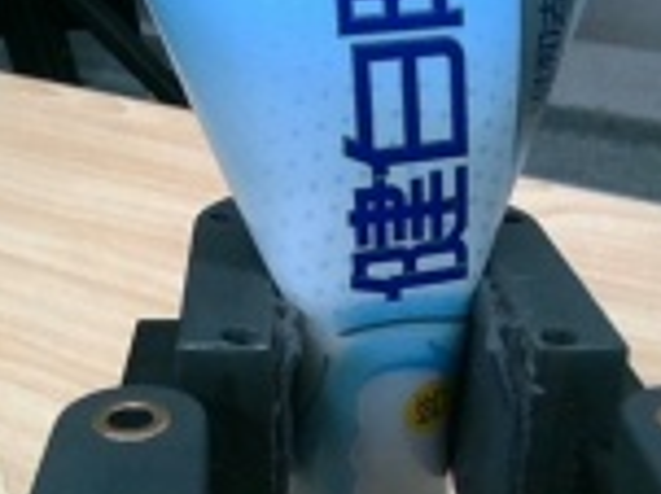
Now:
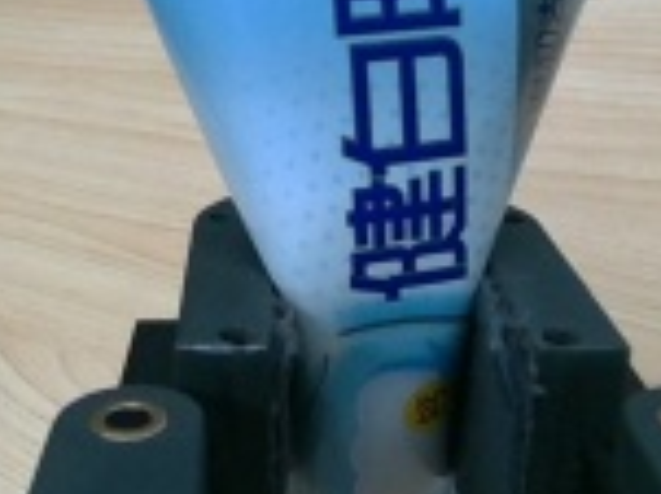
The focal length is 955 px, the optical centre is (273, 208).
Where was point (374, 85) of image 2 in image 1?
moved
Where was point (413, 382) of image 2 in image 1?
moved
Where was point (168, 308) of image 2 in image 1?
hidden
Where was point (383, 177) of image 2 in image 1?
moved
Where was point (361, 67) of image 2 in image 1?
moved
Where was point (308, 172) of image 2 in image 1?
moved
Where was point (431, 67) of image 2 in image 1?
moved
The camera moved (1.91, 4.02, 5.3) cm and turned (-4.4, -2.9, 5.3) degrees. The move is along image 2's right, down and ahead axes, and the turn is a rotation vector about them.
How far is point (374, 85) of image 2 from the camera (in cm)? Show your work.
Same point in image 1: it moved, so can't triangulate
Depth by eye ~ 7.4 cm
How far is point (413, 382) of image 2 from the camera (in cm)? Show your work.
Same point in image 1: it moved, so can't triangulate
Depth by eye ~ 8.5 cm
